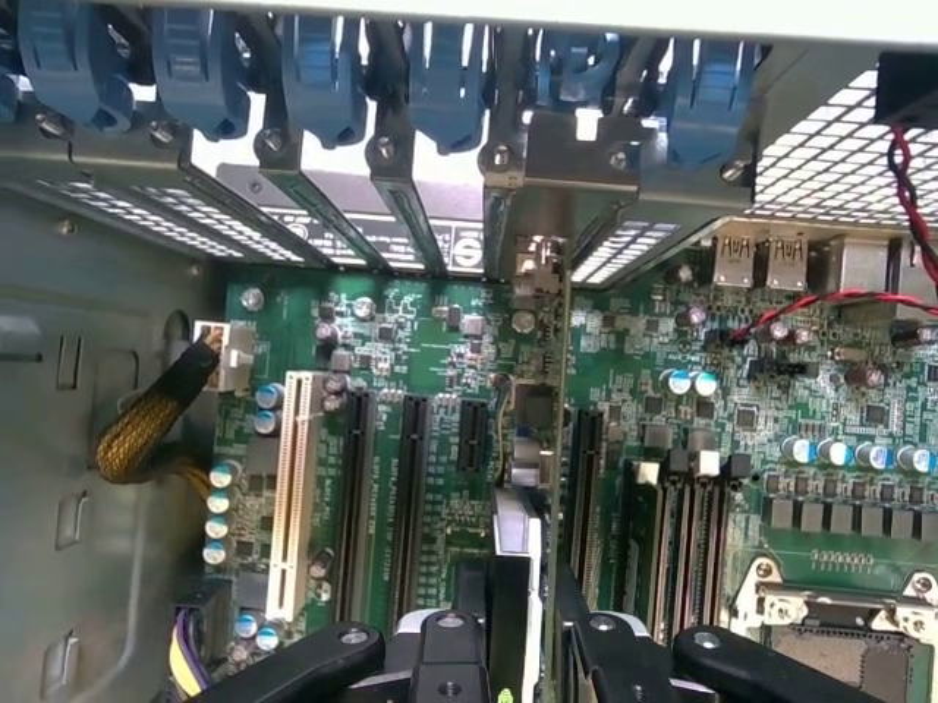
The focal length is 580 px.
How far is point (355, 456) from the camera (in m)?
0.21
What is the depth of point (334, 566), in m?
0.21
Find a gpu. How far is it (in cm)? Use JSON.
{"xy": [538, 418], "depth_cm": 15.5}
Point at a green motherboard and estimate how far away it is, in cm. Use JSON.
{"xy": [412, 337], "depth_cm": 21.2}
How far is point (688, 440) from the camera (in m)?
0.21
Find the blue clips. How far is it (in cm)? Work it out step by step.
Position in the image: (324, 75)
Edge pixels: (283, 84), (360, 76)
Apparent span = sqrt((360 - 283)^2 + (84 - 76)^2) = 77 px
Real span ≈ 1.2 cm
Depth = focal length * real span / apparent span = 580 * 1.2 / 77 = 9.0 cm
